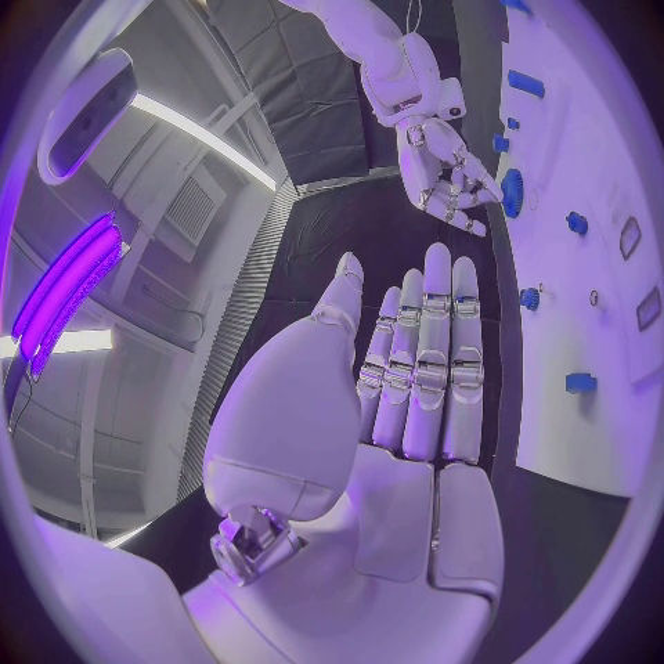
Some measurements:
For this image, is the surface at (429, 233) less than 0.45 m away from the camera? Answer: nope
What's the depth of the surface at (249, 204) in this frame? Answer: 2.083 m
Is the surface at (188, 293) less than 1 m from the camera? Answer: nope
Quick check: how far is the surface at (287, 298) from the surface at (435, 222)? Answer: 0.886 m
